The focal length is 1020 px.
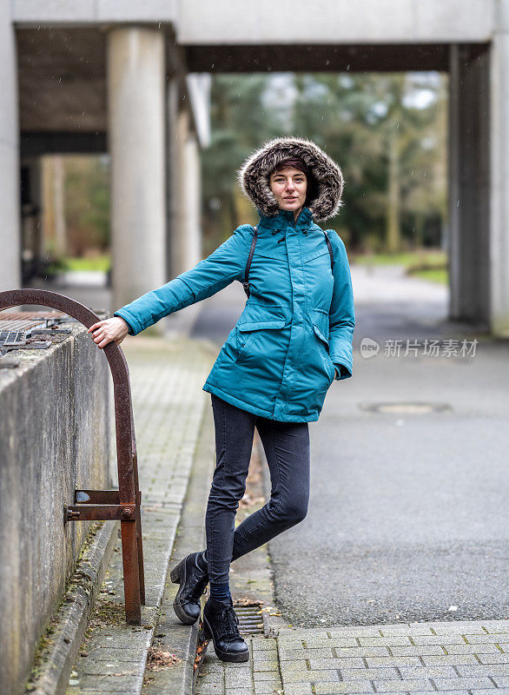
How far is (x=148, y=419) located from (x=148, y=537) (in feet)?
13.0

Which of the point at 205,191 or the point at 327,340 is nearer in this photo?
the point at 327,340

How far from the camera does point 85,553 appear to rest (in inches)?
182

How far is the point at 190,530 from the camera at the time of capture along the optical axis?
5.89 meters

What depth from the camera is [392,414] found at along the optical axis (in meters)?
10.2

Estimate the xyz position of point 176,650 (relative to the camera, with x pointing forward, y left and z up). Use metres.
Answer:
(3.98, 0.30, -1.18)

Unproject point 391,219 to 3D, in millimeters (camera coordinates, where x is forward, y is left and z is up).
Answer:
(72938, -9789, 9168)

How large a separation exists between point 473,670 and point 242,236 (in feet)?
6.21

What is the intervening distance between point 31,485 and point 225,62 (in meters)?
17.8

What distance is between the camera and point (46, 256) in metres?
40.7

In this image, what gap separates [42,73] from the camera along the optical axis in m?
22.6

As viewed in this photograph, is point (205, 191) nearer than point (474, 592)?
No

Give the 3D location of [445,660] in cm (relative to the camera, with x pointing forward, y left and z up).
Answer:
(397, -74, -122)

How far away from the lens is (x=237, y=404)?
392 centimetres

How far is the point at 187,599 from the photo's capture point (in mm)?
4238

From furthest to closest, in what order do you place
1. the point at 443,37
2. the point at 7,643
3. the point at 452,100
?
1. the point at 452,100
2. the point at 443,37
3. the point at 7,643

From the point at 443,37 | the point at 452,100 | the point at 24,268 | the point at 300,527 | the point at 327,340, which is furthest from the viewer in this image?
the point at 24,268

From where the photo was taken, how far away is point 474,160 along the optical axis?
19.9 m

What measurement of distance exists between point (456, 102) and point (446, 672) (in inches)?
702

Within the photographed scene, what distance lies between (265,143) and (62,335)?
3.86 feet

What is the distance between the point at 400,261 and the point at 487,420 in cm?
6001

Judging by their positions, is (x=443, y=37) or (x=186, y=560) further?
(x=443, y=37)

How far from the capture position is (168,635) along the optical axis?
413 centimetres
